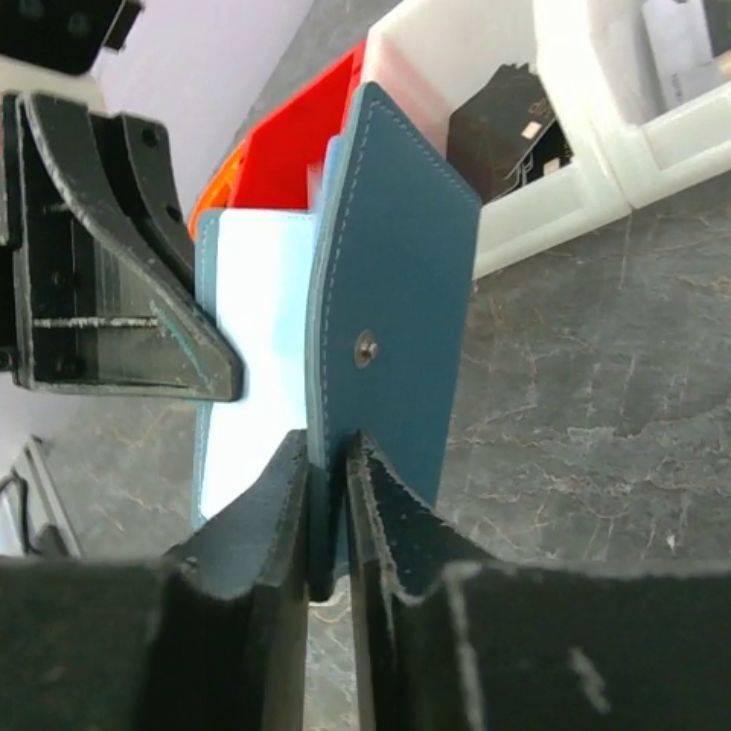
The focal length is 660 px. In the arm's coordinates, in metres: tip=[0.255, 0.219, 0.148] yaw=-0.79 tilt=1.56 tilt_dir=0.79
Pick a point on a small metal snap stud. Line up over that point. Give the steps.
Small metal snap stud: at (364, 351)
Spot straight below the gripper: (607, 596)
Offset right in the image ≈ 0.020 m (as if seen from straight overhead; perspective puts the point's pixel left of the landing spot)
Offset up in the image ≈ 0.009 m
Image right, in the arm's axes = (cos(yaw), sin(yaw)) = (cos(-0.79), sin(-0.79)) = (0.704, -0.710)
Image up, in the arm's axes = (-sin(yaw), cos(yaw)) = (0.710, 0.704)
Move = offset right * image right + offset up * image up = 0.020 * (0.704, -0.710) + 0.009 * (0.710, 0.704) = (0.020, -0.008) m
New position = tip + move = (0.255, 0.219) + (0.020, -0.008) = (0.275, 0.211) m
Distance to move = sqrt(0.020^2 + (-0.008)^2) = 0.022 m
Lined up already (within 0.02 m)? 0.022 >= 0.02, so no
